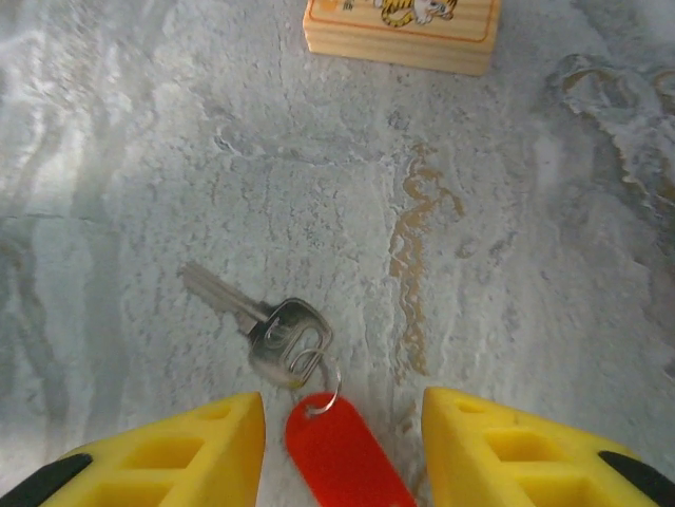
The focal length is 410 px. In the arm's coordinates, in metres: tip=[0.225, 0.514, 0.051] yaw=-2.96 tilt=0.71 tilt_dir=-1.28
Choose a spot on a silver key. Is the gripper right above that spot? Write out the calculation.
Silver key: pixel (276, 331)
Going straight down, the gripper lands at: (351, 401)
Gap right in the picture ≈ -0.023 m
Gap up in the picture ≈ 0.020 m
Picture right, in the arm's axes = (cos(yaw), sin(yaw)) = (cos(-2.96), sin(-2.96)) = (-0.984, -0.181)
Picture up, in the arm's axes = (-sin(yaw), cos(yaw)) = (0.181, -0.984)
Move = gap right × picture right + gap up × picture up = -0.023 × (-0.984, -0.181) + 0.020 × (0.181, -0.984) = (0.026, -0.016) m
Goal = tip + move = (0.225, 0.514) + (0.026, -0.016) = (0.251, 0.498) m
Length of the move = √(0.026² + (-0.016)²) = 0.031 m
Lined up (within 0.02 m)? 0.031 ≥ 0.02, so no
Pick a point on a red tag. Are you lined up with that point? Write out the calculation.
Red tag: pixel (343, 459)
Going straight down, the gripper lands at: (351, 401)
Gap right in the picture ≈ -0.003 m
Gap up in the picture ≈ -0.015 m
Picture right, in the arm's axes = (cos(yaw), sin(yaw)) = (cos(-2.96), sin(-2.96)) = (-0.984, -0.181)
Picture up, in the arm's axes = (-sin(yaw), cos(yaw)) = (0.181, -0.984)
Move = gap right × picture right + gap up × picture up = -0.003 × (-0.984, -0.181) + (-0.015) × (0.181, -0.984) = (0.000, 0.015) m
Goal = tip + move = (0.225, 0.514) + (0.000, 0.015) = (0.225, 0.529) m
Length of the move = √(0.000² + 0.015²) = 0.015 m
Lined up (within 0.02 m)? 0.015 < 0.02, so yes
